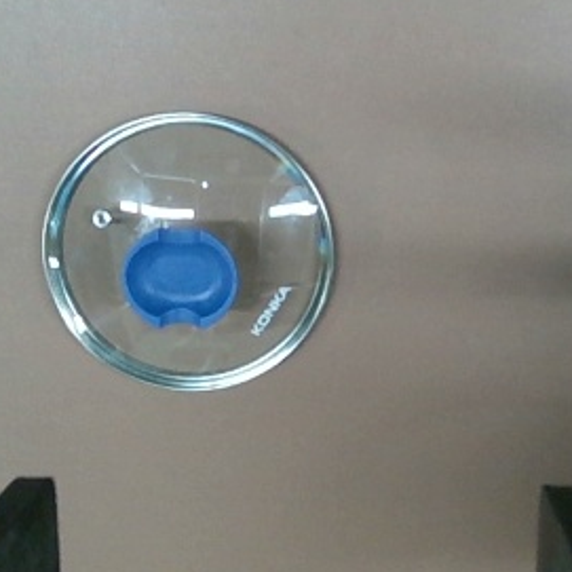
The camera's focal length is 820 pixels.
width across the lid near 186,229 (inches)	6.7
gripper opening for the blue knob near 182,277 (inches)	2.4
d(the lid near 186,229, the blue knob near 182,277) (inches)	2.0
